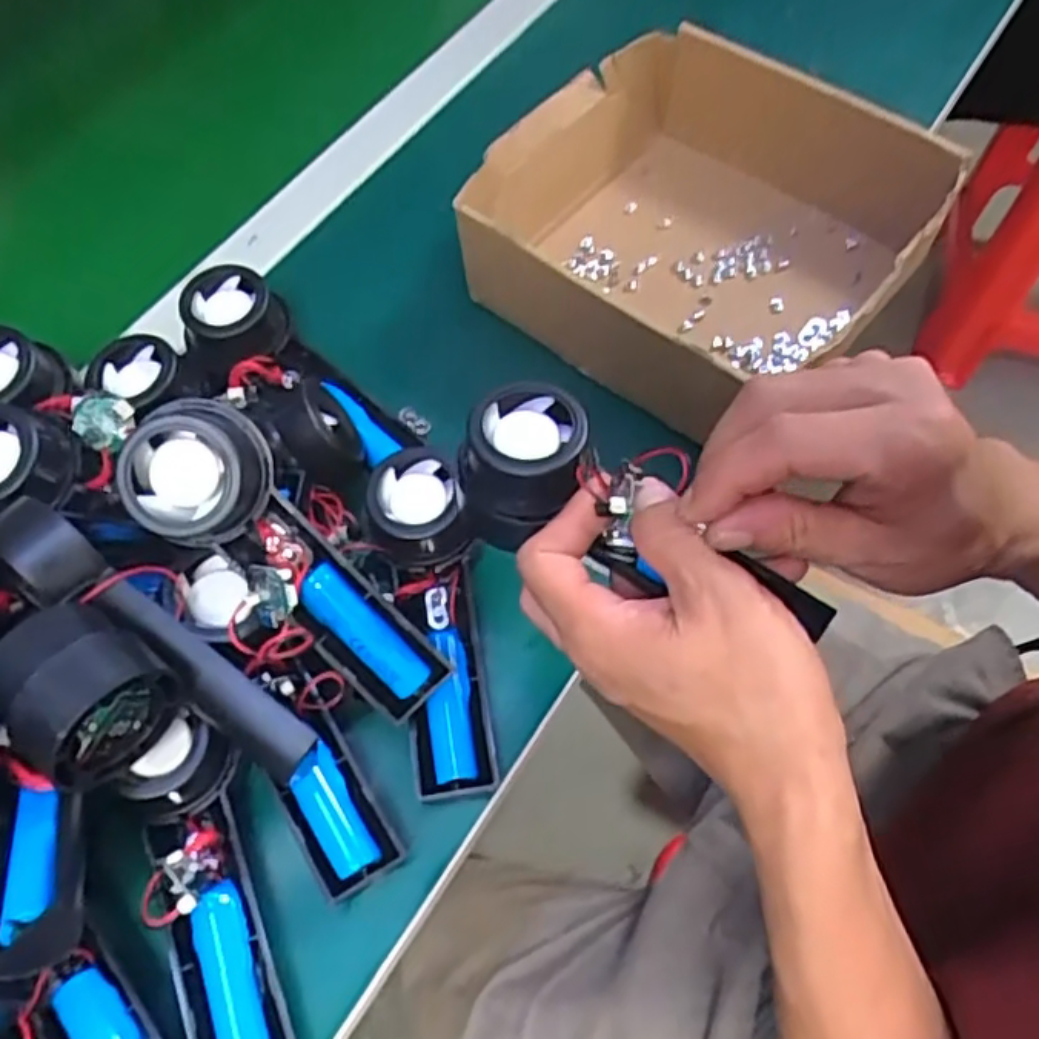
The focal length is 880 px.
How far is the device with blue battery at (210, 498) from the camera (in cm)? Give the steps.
Edge pixels: (132, 433), (447, 672)
Physical size ≈ 16.4 cm
Apparent size = √((447 - 132)² + (672 - 433)²) = 395 px
Depth = focal length × physical size / apparent size = 880 × 16.4 / 395 = 36.5 cm
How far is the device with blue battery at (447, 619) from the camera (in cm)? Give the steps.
Edge pixels: (401, 451), (469, 795)
Physical size ≈ 16.5 cm
Apparent size = √((469 - 401)² + (795 - 451)²) = 351 px
Depth = focal length × physical size / apparent size = 880 × 16.5 / 351 = 41.4 cm
